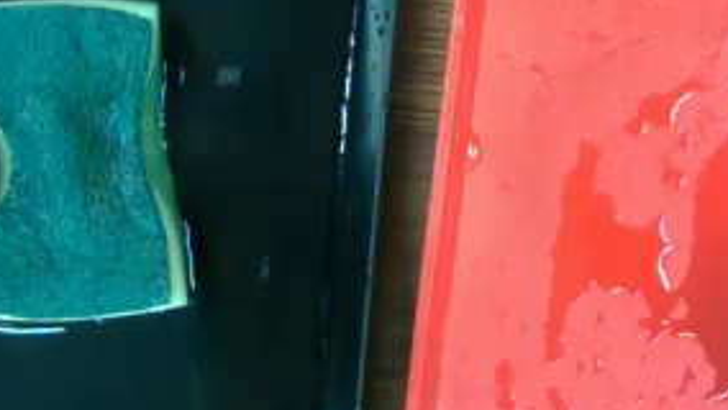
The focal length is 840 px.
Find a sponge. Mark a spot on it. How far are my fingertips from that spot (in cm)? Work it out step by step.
Where the fingertips would meet: pixel (387, 399), depth ≈ 9.5 cm
Sponge: pixel (80, 254), depth ≈ 22.6 cm
Forward = object depth - fingertip depth = 22.6 - 9.5 = 13.1 cm
Right of the fingertips ≈ -8.5 cm
Down from the fingertips ≈ 0.7 cm
Straight-line distance = √(forward² + right² + down²) = √(13.1² + (-8.5)² + 0.7²) = 15.6 cm
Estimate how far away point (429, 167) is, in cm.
27.2
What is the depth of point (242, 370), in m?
0.261
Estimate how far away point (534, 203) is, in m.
0.276
